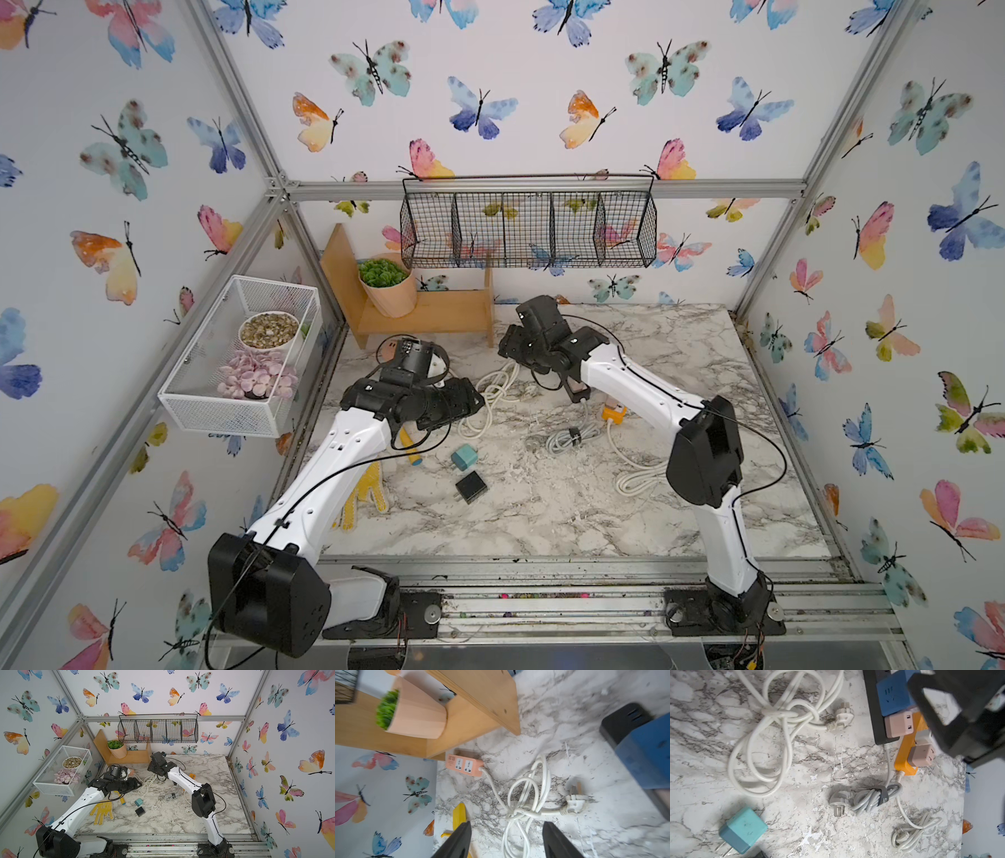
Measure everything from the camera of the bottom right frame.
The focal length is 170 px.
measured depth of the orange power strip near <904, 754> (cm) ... 41
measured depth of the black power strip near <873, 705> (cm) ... 36
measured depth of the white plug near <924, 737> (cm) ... 39
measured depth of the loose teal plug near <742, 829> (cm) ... 22
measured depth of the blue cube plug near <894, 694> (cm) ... 31
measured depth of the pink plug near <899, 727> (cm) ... 33
